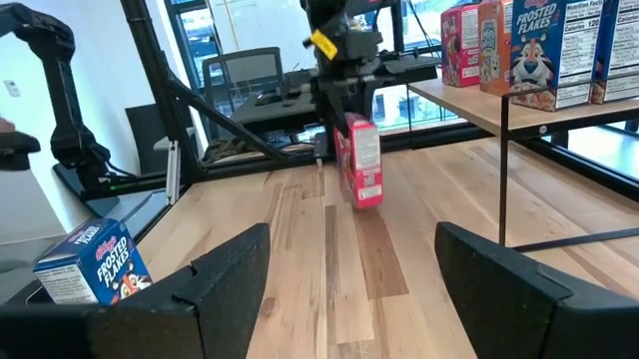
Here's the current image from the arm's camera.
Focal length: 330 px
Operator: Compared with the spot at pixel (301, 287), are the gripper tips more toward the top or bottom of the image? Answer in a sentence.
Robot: The gripper tips are nearer the top of the image than the spot at pixel (301, 287).
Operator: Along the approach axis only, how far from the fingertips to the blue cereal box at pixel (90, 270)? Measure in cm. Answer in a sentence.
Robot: Along the tool axis, the blue cereal box at pixel (90, 270) sits beyond the tool tip by 13.9 centimeters.
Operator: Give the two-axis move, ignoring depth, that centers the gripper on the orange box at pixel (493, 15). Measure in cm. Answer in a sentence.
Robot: The planar move that aligns the end effector with the orange box at pixel (493, 15) is 20.8 centimeters right and 11.0 centimeters up.
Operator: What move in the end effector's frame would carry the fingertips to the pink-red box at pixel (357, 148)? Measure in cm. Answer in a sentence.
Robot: Measured from the fingertips in gripper coordinates, the pink-red box at pixel (357, 148) lies 3.3 centimeters right, 6.2 centimeters down and 34.3 centimeters forward.
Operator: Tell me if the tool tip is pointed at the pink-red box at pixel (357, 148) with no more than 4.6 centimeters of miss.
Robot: No.
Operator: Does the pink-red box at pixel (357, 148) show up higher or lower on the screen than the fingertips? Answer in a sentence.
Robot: In the 2D image, the pink-red box at pixel (357, 148) appears higher than the fingertips.
